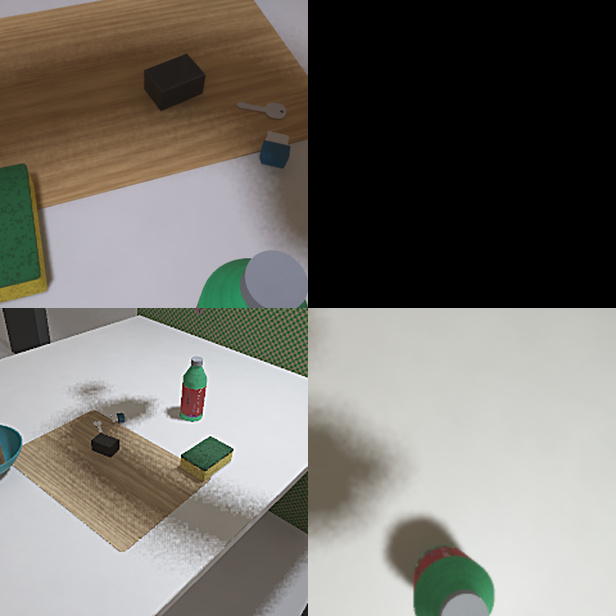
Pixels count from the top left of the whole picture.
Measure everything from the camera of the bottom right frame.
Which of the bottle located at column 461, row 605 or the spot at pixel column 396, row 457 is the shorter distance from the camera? The bottle located at column 461, row 605
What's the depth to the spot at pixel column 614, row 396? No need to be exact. 43 centimeters
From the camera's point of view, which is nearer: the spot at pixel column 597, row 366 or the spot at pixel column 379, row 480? The spot at pixel column 379, row 480
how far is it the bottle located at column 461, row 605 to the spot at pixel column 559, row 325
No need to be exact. 38 centimeters
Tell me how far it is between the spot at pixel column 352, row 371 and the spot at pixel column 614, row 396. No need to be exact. 32 centimeters
